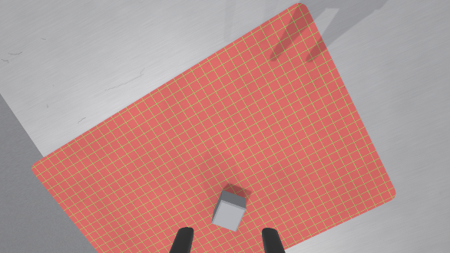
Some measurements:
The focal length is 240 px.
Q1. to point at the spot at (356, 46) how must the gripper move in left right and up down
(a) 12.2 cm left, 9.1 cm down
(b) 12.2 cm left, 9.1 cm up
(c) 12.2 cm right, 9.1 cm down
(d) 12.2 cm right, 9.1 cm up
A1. (d)

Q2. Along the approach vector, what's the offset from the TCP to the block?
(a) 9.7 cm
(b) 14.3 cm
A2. (b)

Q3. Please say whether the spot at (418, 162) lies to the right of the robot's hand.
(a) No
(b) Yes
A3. (b)

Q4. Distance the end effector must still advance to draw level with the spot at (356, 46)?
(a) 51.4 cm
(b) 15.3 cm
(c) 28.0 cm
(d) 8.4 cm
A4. (b)

